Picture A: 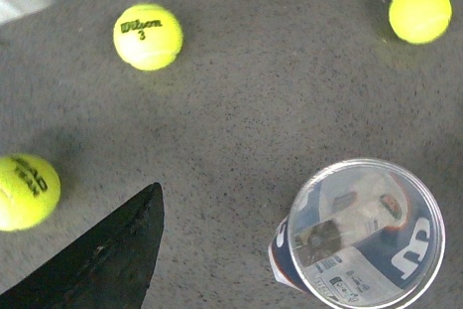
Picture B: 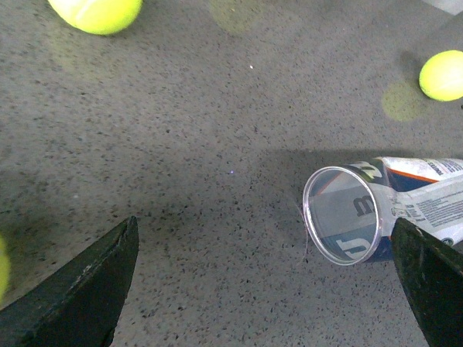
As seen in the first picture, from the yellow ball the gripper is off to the right.
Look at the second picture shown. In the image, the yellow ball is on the right.
